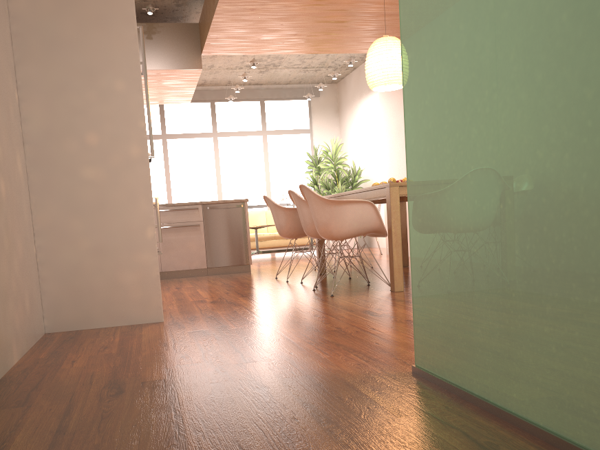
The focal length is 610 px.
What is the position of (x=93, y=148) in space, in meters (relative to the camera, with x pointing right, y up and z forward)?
(-1.25, 0.46, 3.71)

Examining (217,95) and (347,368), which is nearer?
(347,368)

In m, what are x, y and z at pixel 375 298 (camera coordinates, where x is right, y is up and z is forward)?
(0.53, -0.52, 4.25)

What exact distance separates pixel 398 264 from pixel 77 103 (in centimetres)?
246

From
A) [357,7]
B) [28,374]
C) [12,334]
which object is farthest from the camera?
[357,7]

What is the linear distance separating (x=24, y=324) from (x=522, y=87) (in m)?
2.63

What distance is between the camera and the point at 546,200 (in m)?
1.44

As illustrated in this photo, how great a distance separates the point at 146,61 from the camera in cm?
791

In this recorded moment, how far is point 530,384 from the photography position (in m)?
1.51

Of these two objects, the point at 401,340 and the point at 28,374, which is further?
the point at 401,340

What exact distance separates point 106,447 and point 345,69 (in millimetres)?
11152

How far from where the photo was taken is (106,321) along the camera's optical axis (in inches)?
146

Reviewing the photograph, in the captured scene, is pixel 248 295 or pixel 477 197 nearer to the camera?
pixel 477 197

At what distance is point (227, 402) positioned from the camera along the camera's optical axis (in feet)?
6.35

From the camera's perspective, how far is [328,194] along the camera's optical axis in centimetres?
1271

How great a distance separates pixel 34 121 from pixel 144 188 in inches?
29.1

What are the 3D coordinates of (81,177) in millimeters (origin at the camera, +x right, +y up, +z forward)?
(-1326, 289, 3692)

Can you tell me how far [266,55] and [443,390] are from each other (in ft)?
30.7

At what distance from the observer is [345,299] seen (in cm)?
431

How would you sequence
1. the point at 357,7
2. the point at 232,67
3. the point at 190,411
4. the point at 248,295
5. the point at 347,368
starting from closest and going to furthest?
the point at 190,411 → the point at 347,368 → the point at 248,295 → the point at 357,7 → the point at 232,67

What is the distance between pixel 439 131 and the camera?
6.32ft

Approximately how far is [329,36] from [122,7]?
434 cm

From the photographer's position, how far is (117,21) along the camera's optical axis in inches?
148
